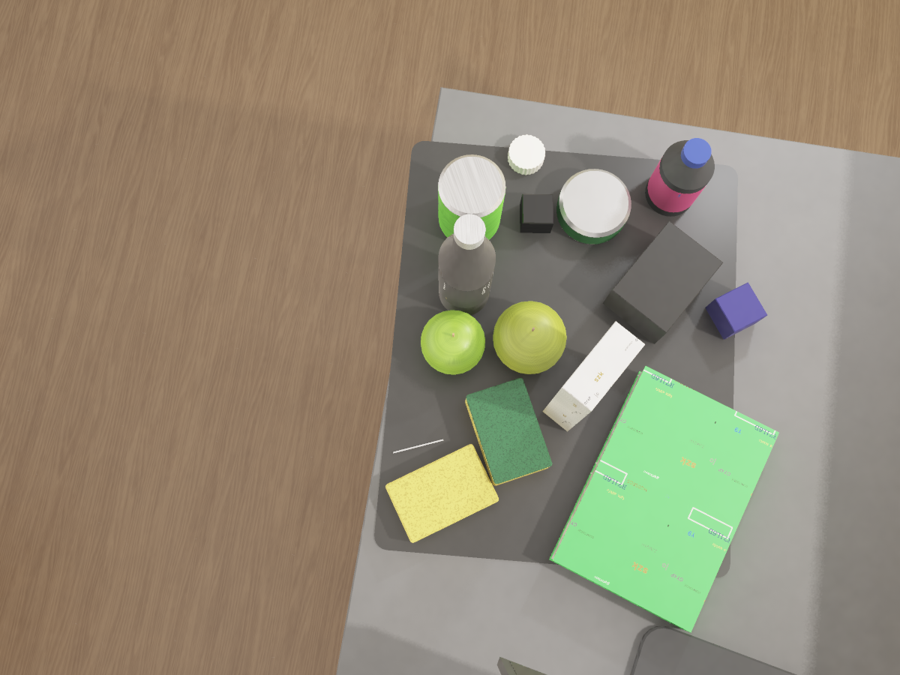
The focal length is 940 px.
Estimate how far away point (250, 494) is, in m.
1.927
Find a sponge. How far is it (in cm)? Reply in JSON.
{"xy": [442, 493], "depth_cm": 103.8}
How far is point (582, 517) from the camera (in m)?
1.028
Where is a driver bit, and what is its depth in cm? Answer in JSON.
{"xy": [418, 446], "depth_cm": 107.4}
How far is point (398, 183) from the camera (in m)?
2.069
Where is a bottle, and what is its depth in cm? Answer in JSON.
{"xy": [680, 177], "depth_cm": 104.1}
